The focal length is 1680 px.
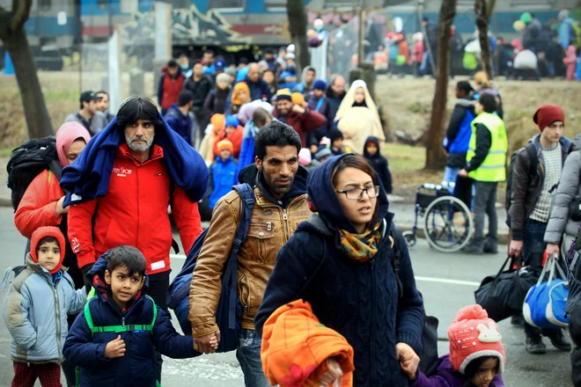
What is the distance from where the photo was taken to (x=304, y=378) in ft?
20.0

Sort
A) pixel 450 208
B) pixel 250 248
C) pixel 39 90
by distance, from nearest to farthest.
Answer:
1. pixel 250 248
2. pixel 450 208
3. pixel 39 90

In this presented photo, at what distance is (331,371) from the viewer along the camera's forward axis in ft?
20.0

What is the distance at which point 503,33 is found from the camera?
4856cm

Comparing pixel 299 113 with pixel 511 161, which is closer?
pixel 511 161

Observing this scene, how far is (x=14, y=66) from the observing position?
35991 millimetres

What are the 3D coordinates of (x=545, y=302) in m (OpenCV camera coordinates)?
(1.86, 0.79, 12.27)

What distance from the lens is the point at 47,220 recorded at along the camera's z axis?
424 inches

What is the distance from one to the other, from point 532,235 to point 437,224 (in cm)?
830

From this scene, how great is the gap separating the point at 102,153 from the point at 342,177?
11.2ft

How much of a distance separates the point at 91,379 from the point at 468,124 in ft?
52.5

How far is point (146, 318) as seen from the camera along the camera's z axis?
9072 millimetres

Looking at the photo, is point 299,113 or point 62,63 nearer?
point 299,113

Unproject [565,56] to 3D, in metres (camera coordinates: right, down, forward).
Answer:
(7.65, -3.81, 46.73)

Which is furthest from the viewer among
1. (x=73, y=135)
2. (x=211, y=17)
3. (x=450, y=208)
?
(x=211, y=17)

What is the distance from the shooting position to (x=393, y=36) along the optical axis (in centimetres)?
4948

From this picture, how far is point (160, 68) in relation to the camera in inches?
2089

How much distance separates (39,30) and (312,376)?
4534cm

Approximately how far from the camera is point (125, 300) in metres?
9.03

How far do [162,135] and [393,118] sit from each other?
121 ft

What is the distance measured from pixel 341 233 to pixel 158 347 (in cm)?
290

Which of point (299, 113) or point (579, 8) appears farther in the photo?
point (579, 8)

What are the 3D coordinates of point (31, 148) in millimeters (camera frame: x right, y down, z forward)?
(-1754, -307, 11364)
